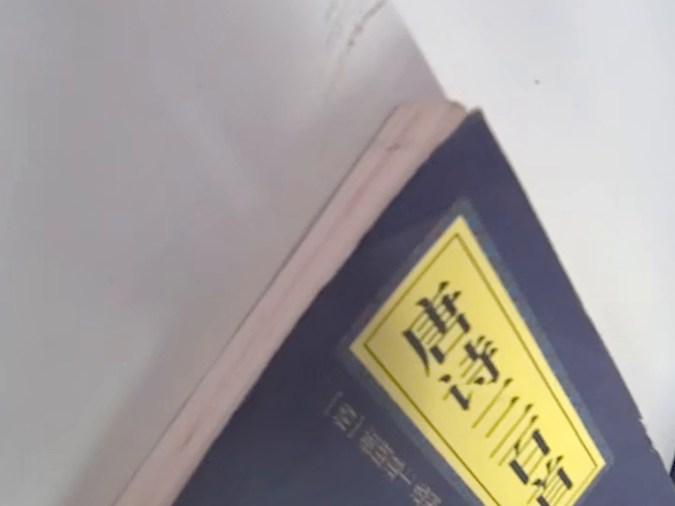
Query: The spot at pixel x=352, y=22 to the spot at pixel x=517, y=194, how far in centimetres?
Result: 4.3
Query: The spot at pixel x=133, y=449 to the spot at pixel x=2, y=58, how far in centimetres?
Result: 6.1
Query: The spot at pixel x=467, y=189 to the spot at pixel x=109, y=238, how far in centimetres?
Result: 6.3
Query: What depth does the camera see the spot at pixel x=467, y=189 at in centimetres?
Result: 11.9
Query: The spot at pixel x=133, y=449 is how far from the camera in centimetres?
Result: 10.3
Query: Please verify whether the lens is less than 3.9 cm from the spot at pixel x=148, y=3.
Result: no
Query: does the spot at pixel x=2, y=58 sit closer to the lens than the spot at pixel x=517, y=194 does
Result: yes
